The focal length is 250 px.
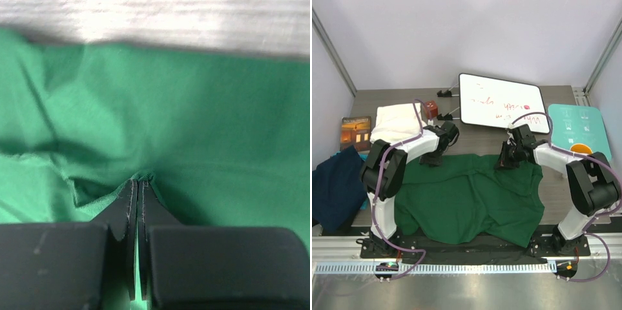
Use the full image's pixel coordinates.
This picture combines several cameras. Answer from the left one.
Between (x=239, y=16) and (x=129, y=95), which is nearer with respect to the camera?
(x=239, y=16)

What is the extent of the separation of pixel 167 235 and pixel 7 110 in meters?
0.240

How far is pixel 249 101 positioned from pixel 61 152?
14.8cm

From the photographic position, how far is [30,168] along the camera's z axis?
24.4 centimetres

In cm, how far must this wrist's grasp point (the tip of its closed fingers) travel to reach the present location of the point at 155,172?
1.9

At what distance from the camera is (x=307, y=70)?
106mm

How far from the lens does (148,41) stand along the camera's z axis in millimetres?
136

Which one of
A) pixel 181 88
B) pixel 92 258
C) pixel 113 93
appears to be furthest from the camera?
pixel 113 93

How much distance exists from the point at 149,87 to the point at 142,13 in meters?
0.038

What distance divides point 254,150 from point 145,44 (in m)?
0.080

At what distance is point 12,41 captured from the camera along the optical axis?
184 millimetres

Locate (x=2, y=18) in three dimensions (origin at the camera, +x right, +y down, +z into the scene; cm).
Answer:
(-11.5, -10.3, 18.4)

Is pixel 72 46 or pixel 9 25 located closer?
pixel 72 46

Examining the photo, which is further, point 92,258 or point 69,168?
point 69,168

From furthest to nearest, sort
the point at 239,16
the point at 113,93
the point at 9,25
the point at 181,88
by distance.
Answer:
1. the point at 9,25
2. the point at 113,93
3. the point at 181,88
4. the point at 239,16

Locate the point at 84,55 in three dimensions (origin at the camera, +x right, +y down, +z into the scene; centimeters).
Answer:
(-4.5, -6.3, 15.8)

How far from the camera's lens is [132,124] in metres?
0.158

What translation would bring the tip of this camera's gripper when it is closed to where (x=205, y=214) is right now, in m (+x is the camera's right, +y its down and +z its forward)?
(0.041, 0.019, 0.010)

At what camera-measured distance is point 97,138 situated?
0.177 m

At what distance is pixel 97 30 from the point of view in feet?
0.487

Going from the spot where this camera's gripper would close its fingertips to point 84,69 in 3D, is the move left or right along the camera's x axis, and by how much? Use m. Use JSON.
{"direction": "left", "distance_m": 0.036}

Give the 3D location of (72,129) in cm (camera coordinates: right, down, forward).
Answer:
(-6.2, -1.9, 18.8)

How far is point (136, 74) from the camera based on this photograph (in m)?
0.144

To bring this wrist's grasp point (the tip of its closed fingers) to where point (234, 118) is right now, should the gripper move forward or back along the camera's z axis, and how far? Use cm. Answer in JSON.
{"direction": "back", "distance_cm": 2.1}

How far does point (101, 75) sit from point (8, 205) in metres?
0.250

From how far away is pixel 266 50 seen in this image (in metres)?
0.112

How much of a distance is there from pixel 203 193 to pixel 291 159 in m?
0.052
